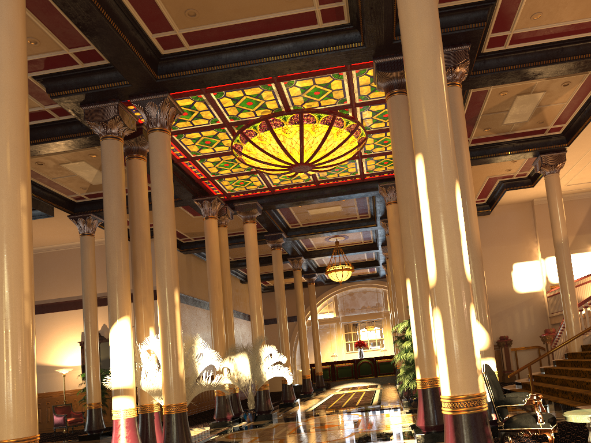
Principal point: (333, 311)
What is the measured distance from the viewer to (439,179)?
4.16 m

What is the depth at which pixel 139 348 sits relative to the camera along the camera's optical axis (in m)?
8.30

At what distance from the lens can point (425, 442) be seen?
23.5 feet

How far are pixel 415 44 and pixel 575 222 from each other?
15457mm

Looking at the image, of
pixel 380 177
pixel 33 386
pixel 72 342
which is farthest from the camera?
pixel 72 342

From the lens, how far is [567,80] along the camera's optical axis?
965 centimetres

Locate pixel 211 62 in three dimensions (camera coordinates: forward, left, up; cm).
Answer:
(766, 194, 379)

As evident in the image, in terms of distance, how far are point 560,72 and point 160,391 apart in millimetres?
8758

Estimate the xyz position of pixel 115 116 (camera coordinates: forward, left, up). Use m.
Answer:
(8.16, 3.61, 3.16)

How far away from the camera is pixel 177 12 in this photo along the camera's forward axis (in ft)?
22.2

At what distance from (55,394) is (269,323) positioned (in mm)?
14521

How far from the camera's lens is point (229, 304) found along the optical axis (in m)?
13.6

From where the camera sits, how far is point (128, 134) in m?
8.67

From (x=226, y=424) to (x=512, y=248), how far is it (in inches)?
462

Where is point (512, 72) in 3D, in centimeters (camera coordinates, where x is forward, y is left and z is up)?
(861, -299, 408)

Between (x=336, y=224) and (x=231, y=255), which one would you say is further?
(x=231, y=255)

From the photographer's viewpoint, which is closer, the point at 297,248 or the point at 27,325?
the point at 27,325

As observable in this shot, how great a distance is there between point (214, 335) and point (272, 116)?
18.5 ft

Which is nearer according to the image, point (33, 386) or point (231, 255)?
point (33, 386)

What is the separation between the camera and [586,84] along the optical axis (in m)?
9.88

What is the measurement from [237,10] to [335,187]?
726cm

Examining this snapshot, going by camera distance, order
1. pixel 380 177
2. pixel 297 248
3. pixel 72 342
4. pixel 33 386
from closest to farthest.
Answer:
pixel 33 386 < pixel 380 177 < pixel 72 342 < pixel 297 248

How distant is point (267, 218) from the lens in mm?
15413
